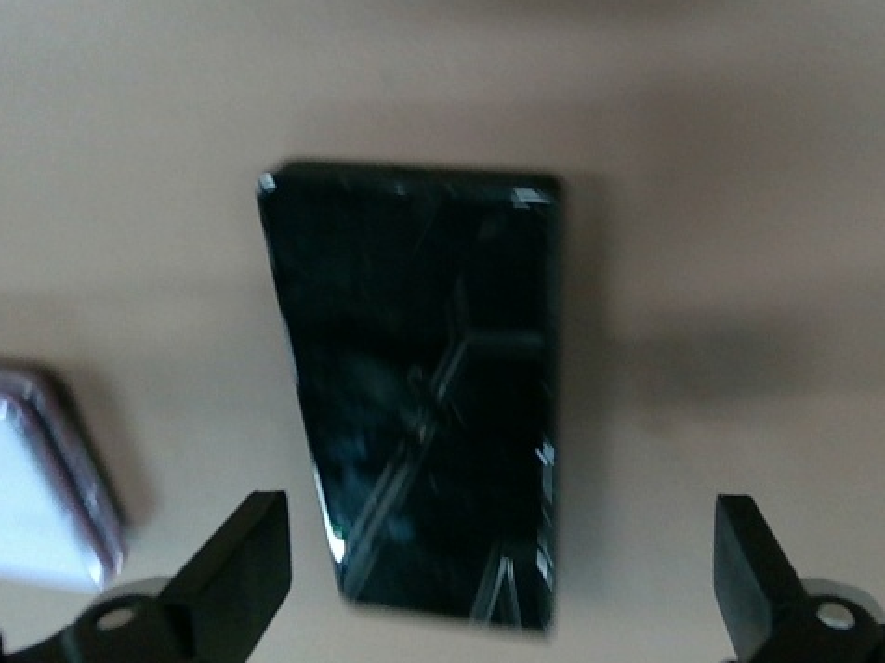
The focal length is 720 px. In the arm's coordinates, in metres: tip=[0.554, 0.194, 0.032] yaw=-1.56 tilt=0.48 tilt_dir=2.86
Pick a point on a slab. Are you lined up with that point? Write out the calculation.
Slab: pixel (422, 398)
Going straight down, the gripper lands at: (523, 427)
Gap right in the picture ≈ -0.027 m
Gap up in the picture ≈ 0.006 m
Picture right, in the arm's axes = (cos(yaw), sin(yaw)) = (cos(-1.56), sin(-1.56)) = (0.011, -1.000)
Picture up, in the arm's axes = (-sin(yaw), cos(yaw)) = (1.000, 0.011)
Move = gap right · picture right + gap up · picture up = -0.027 · (0.011, -1.000) + 0.006 · (1.000, 0.011) = (0.006, 0.027) m
New position = tip + move = (0.554, 0.194) + (0.006, 0.027) = (0.560, 0.221) m
Distance to move = √(0.006² + 0.027²) = 0.028 m
Lined up (within 0.02 m)? 0.028 ≥ 0.02, so no
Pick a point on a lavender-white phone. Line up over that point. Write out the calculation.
Lavender-white phone: pixel (13, 463)
Going straight down, the gripper lands at: (523, 427)
Gap right in the picture ≈ -0.156 m
Gap up in the picture ≈ -0.028 m
Picture right, in the arm's axes = (cos(yaw), sin(yaw)) = (cos(-1.56), sin(-1.56)) = (0.011, -1.000)
Picture up, in the arm's axes = (-sin(yaw), cos(yaw)) = (1.000, 0.011)
Move = gap right · picture right + gap up · picture up = -0.156 · (0.011, -1.000) + (-0.028) · (1.000, 0.011) = (-0.030, 0.156) m
New position = tip + move = (0.554, 0.194) + (-0.030, 0.156) = (0.524, 0.350) m
Distance to move = √((-0.030)² + 0.156²) = 0.159 m
Lined up before the move (within 0.02 m)? 0.159 ≥ 0.02, so no
